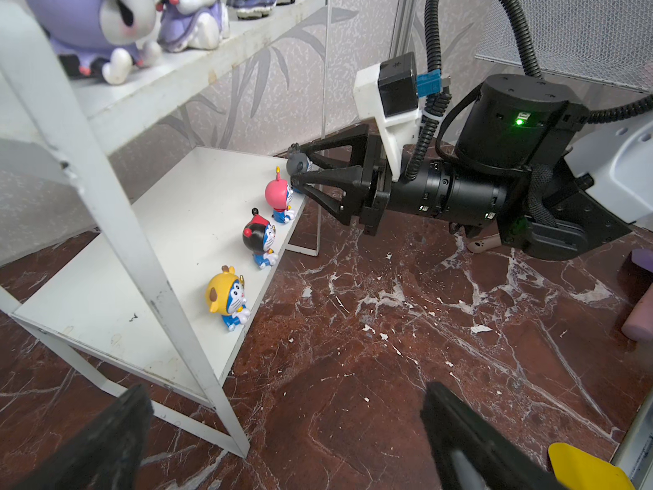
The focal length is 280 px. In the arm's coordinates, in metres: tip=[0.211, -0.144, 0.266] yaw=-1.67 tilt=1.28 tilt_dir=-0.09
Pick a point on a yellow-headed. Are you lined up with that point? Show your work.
Yellow-headed: at (226, 295)
Spot straight below the gripper: below the picture
Offset right in the picture ≈ -0.044 m
Offset up in the picture ≈ 0.086 m
Picture right, in the arm's axes = (cos(yaw), sin(yaw)) = (cos(-1.67), sin(-1.67)) = (-0.099, -0.995)
Picture up, in the arm's axes = (-sin(yaw), cos(yaw)) = (0.995, -0.099)
Move = offset right · picture right + offset up · picture up = -0.044 · (-0.099, -0.995) + 0.086 · (0.995, -0.099) = (0.090, 0.035) m
Goal = tip + move = (0.211, -0.144) + (0.090, 0.035) = (0.301, -0.109) m
Length of the move = √(0.090² + 0.035²) = 0.097 m
Lined up (within 0.02 m)? 0.097 ≥ 0.02, so no
